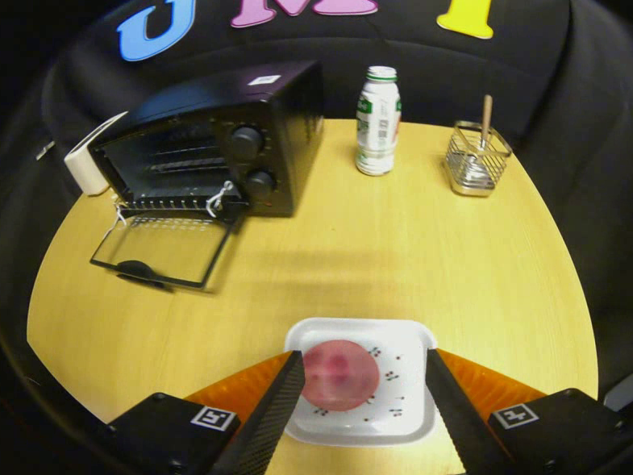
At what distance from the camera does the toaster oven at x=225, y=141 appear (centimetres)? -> about 27.0cm
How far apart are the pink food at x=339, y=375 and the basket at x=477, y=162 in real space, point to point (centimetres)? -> about 37.9cm
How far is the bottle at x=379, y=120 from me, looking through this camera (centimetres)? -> about 32.9cm
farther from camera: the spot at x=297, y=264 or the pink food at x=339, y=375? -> the spot at x=297, y=264
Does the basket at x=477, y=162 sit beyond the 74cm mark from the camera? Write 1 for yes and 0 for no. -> 0
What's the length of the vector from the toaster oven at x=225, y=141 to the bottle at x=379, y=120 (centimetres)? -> about 20.7cm
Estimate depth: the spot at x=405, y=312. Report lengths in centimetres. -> about 26.7cm
